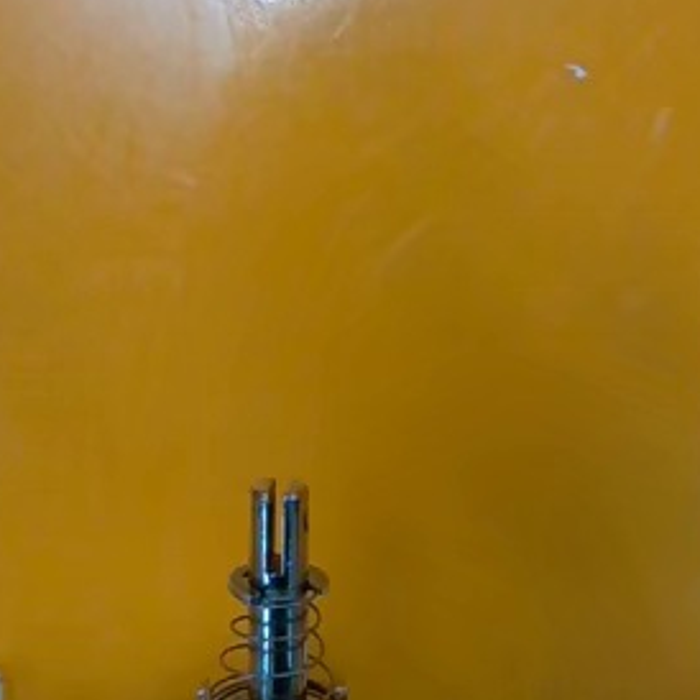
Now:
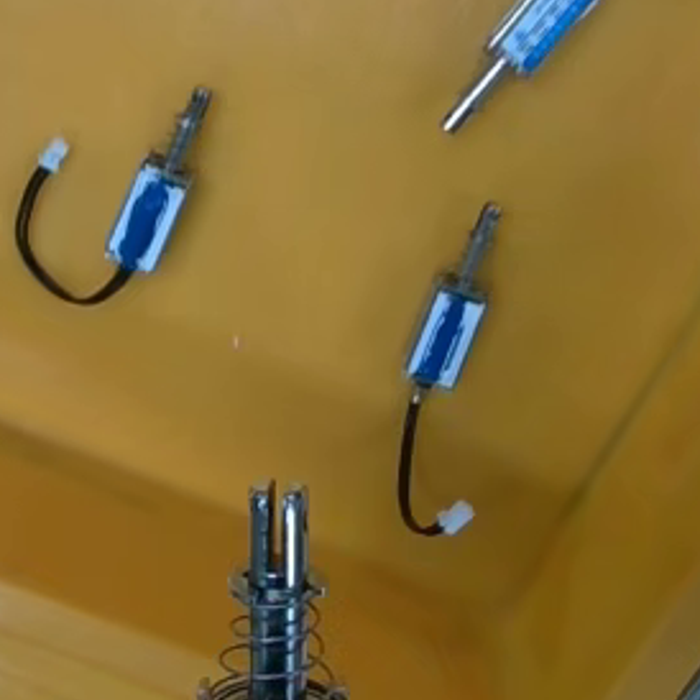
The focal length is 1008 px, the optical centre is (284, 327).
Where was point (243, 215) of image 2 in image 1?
out of view
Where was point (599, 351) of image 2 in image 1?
out of view
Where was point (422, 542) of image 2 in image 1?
out of view
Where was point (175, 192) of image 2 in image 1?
out of view
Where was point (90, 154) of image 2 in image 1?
out of view
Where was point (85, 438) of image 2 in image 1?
out of view
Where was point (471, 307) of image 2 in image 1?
out of view
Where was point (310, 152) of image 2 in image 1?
out of view
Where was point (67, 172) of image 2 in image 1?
out of view
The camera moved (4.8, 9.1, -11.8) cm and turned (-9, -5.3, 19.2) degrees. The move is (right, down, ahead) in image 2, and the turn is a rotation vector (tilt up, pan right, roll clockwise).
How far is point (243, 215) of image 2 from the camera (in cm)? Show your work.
Match in image 1: out of view, so can't triangulate
Depth by eye ≈ 28.6 cm
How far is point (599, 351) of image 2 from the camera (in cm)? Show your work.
Match in image 1: out of view, so can't triangulate
Depth by eye ≈ 29.5 cm
